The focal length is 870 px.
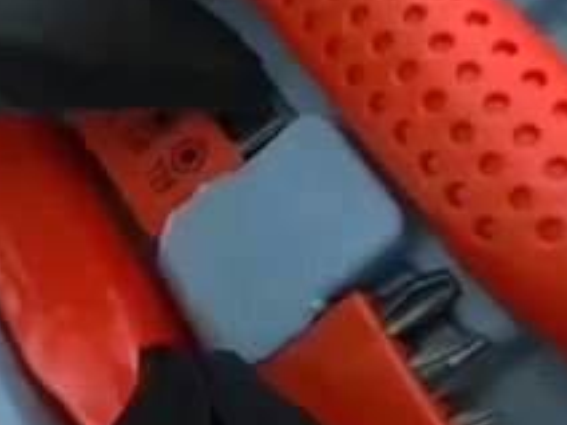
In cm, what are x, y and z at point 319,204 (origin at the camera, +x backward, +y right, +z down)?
(-11.3, 0.4, -0.1)

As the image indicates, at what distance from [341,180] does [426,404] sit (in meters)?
0.029

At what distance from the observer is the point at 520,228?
102mm

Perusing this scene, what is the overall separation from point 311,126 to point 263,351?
0.098 feet

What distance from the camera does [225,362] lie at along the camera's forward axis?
10.1 centimetres

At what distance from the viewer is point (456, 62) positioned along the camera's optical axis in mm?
108

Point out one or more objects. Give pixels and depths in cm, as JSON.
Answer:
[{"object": "bit holder", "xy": [410, 394], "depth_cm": 10.4}]

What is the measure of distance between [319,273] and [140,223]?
28 millimetres

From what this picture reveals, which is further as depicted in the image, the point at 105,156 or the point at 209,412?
the point at 105,156

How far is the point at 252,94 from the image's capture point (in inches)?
4.80

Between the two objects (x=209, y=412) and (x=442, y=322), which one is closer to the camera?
(x=209, y=412)

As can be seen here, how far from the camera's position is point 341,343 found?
108 millimetres

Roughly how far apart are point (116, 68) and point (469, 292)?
0.171ft

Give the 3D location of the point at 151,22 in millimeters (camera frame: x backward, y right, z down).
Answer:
(-118, -18, -26)

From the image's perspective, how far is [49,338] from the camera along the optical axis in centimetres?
11.5

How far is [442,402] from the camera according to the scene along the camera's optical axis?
0.108m

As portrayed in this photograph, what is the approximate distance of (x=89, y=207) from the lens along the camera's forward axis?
0.404 ft
